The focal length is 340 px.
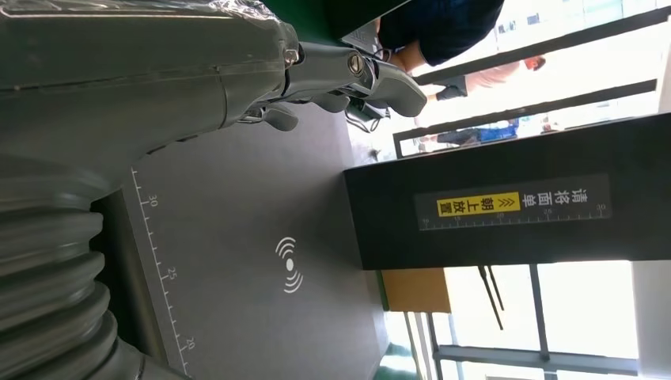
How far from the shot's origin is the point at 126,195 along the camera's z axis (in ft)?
0.732
